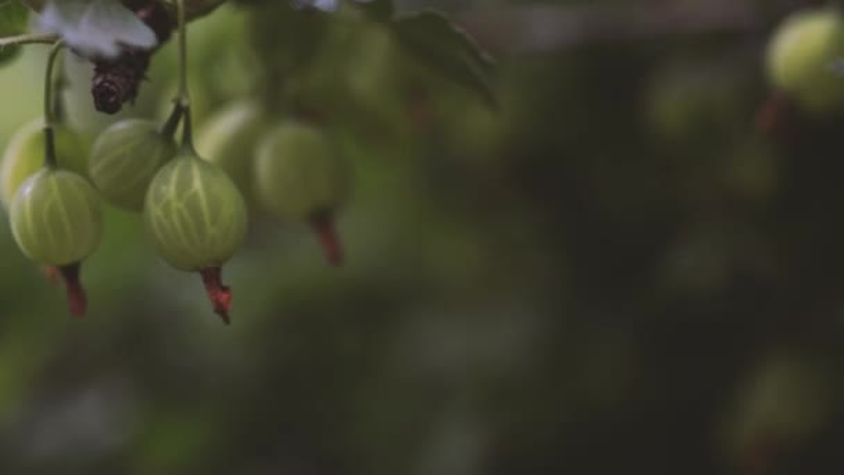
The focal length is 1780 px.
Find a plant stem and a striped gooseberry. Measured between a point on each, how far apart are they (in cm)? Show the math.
Plant stem: pixel (50, 107), depth ~ 27.4 cm
Striped gooseberry: pixel (196, 221), depth ~ 25.6 cm
Gap in the image plane ~ 3.0 cm
Depth gap = 27.4 - 25.6 = 1.8 cm
Straight-line distance = sqrt(gap in the image plane**2 + depth gap**2) = sqrt(3.0**2 + 1.8**2) = 3.5 cm
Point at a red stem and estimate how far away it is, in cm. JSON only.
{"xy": [217, 292], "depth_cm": 26.3}
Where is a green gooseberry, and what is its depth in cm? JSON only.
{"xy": [303, 181], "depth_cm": 31.4}
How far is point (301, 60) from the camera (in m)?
0.327
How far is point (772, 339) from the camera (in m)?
0.415
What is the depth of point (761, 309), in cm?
42.3
